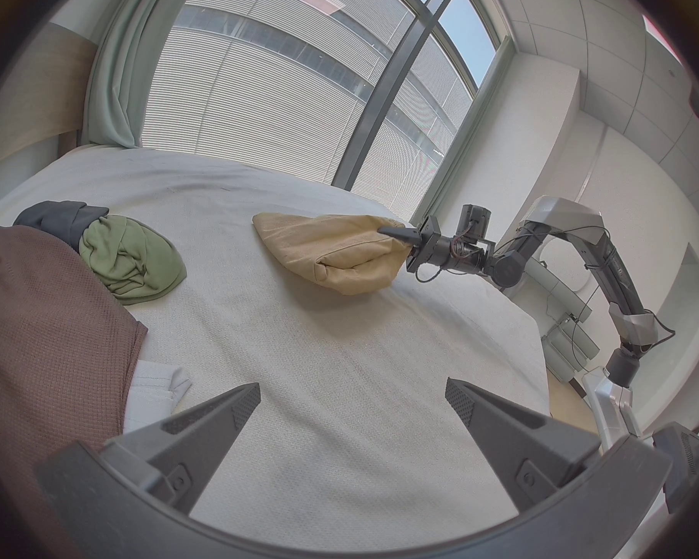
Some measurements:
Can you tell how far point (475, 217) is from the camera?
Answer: 31.3 cm.
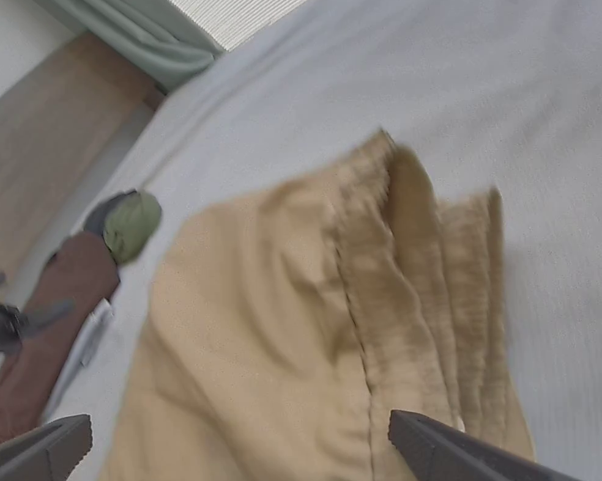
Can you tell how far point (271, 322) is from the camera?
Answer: 16.1 cm.
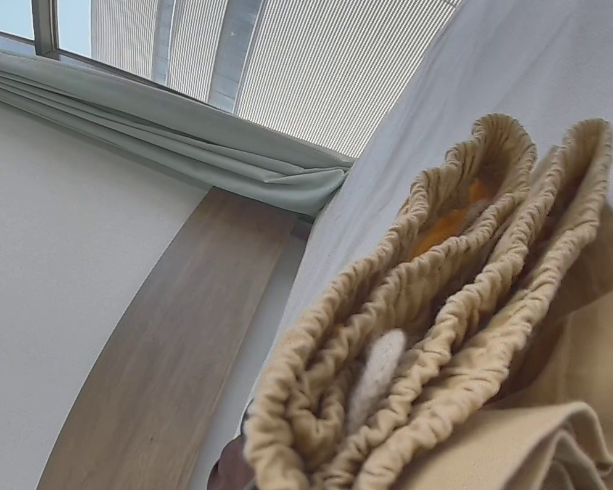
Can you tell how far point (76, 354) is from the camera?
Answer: 84.8 cm.
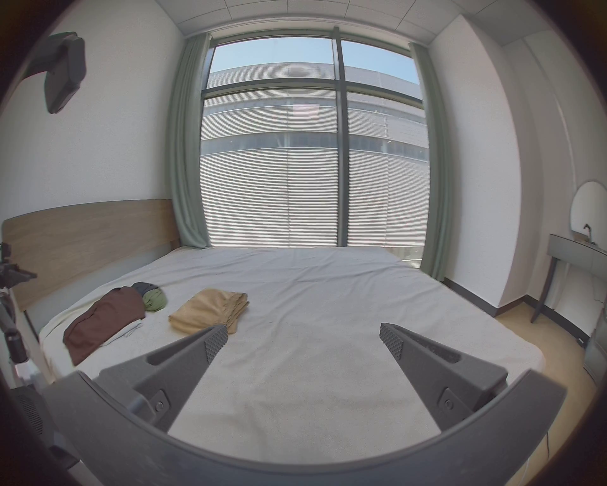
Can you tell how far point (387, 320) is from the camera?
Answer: 49.0 cm.
